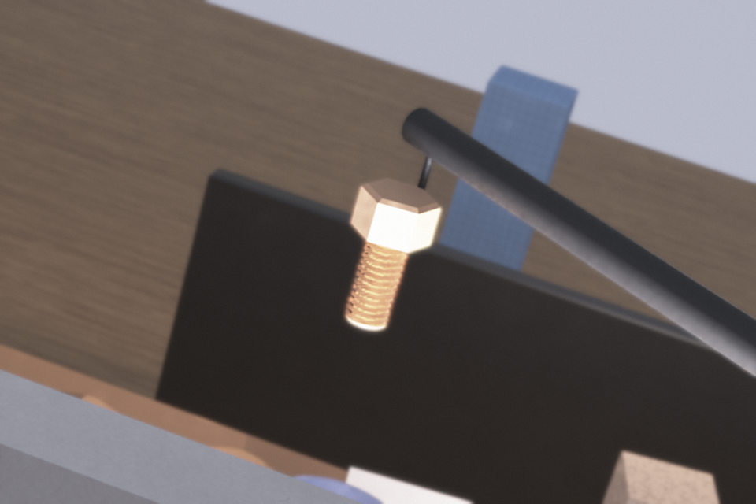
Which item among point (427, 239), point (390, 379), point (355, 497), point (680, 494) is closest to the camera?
point (427, 239)

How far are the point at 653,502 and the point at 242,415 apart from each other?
4.833 feet

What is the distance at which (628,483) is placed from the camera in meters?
1.112

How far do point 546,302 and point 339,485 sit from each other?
1372 mm

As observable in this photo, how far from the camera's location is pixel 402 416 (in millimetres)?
2458

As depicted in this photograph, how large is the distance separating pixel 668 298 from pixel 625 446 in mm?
2036

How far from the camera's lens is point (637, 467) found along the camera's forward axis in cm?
113.7

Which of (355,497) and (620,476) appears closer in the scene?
(355,497)

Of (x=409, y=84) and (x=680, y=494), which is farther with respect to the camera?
(x=409, y=84)

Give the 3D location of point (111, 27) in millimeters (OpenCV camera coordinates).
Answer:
(-800, -674, 5171)

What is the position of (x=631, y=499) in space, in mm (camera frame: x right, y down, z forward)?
(161, 157, 1095)

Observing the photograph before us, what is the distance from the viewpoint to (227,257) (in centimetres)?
244.6

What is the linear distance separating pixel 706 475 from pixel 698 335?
0.794 meters

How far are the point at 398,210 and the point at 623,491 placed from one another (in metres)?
0.711

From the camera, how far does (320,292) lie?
2.428 metres

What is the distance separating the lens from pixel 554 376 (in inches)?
93.77

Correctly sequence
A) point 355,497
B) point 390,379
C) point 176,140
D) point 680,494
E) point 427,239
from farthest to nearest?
1. point 176,140
2. point 390,379
3. point 680,494
4. point 355,497
5. point 427,239

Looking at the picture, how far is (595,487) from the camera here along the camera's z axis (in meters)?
2.420

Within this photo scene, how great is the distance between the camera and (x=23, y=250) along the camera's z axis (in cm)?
359.8

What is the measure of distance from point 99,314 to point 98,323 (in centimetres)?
3.9

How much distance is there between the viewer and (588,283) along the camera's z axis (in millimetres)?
4279

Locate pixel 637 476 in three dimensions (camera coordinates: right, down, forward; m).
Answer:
(0.169, 0.146, 1.126)
